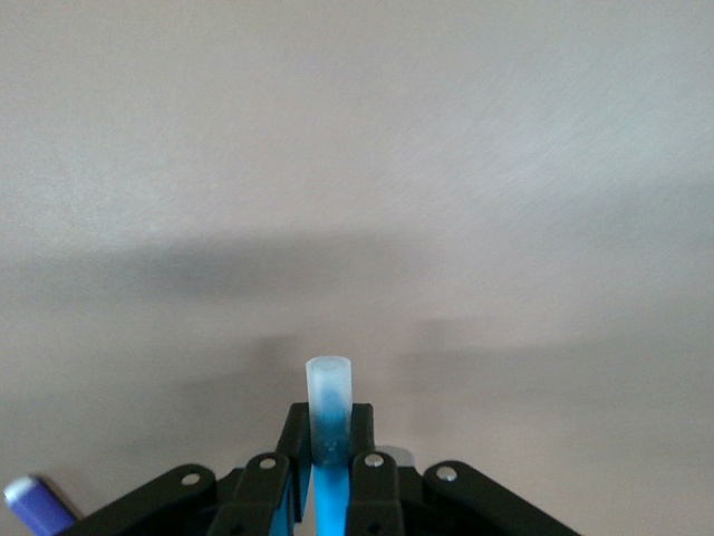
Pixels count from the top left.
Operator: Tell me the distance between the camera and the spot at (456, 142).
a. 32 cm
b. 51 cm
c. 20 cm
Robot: c.
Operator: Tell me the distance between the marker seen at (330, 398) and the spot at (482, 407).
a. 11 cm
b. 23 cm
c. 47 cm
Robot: a.
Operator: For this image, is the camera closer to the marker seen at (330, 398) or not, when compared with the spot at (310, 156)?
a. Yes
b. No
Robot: a.
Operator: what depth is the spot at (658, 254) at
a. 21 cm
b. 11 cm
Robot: a.
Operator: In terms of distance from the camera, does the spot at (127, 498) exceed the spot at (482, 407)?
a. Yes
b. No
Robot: b.
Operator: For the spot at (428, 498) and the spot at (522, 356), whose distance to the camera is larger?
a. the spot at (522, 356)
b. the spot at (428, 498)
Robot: a.
